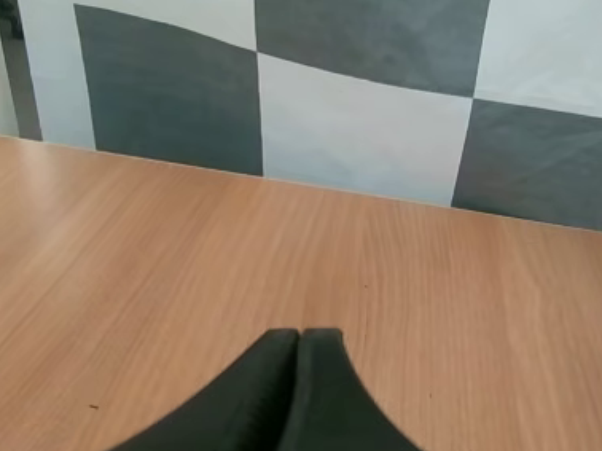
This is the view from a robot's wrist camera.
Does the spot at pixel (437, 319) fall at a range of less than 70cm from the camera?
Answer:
yes
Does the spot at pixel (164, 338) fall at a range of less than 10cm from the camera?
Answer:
no
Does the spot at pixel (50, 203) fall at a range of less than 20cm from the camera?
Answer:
no
